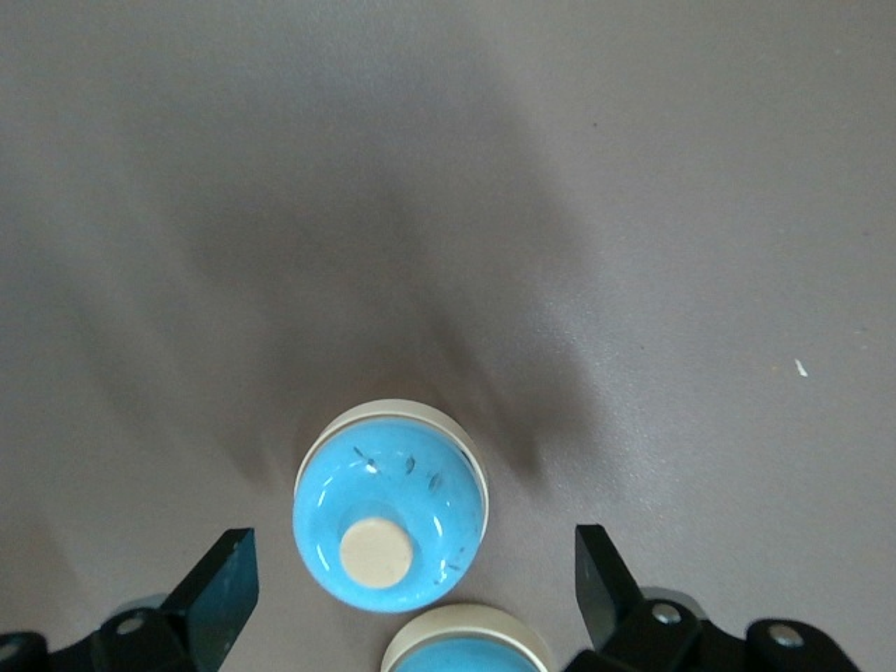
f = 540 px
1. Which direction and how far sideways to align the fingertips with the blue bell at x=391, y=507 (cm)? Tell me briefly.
About 0.6 cm left, I think.
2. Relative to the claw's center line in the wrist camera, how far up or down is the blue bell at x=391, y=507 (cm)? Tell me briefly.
1.6 cm up in the wrist view.
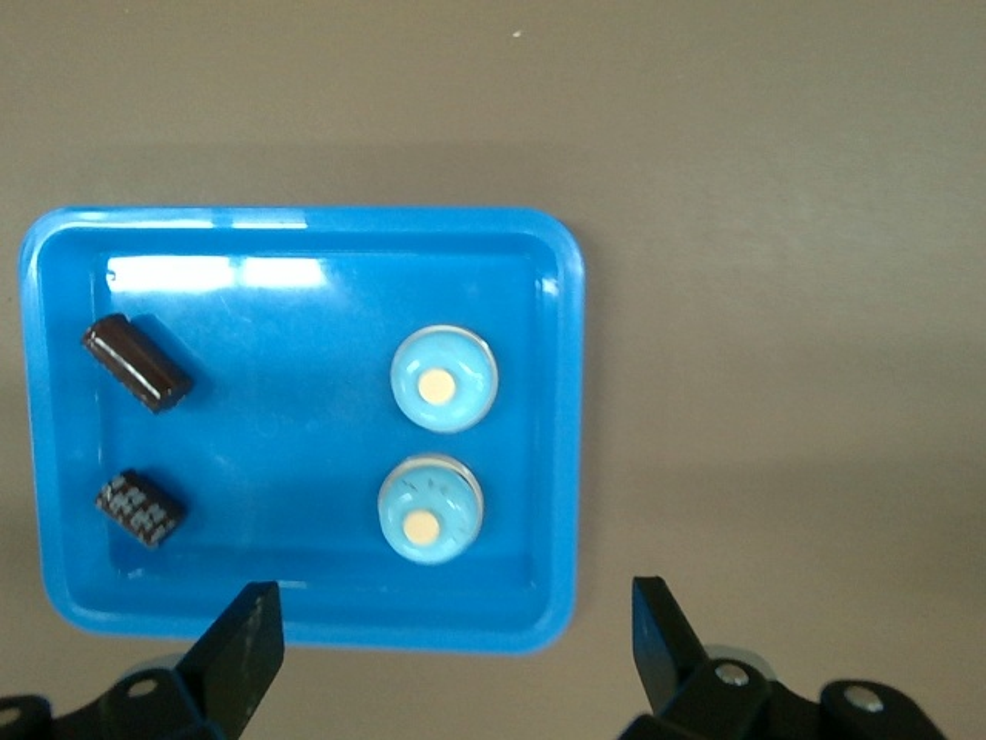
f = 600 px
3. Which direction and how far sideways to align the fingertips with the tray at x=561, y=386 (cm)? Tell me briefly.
About 4.9 cm right, I think.
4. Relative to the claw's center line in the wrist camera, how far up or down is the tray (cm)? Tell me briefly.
3.1 cm up in the wrist view.
